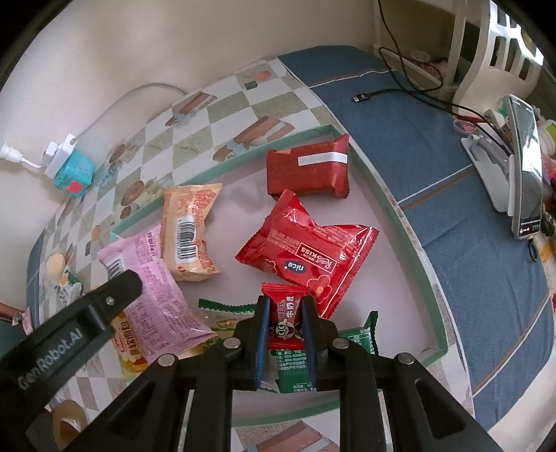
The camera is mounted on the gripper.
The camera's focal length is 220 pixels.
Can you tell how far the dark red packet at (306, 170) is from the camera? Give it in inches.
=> 6.7 inches or so.
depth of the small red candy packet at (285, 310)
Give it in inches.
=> Roughly 4.3 inches.
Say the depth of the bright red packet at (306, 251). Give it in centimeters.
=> Maybe 13.6 centimeters.
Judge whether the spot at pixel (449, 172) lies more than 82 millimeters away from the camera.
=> Yes.
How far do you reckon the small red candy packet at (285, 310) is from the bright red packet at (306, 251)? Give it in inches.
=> It comes to 1.7 inches.
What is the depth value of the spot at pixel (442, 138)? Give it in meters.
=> Close to 0.195 meters.
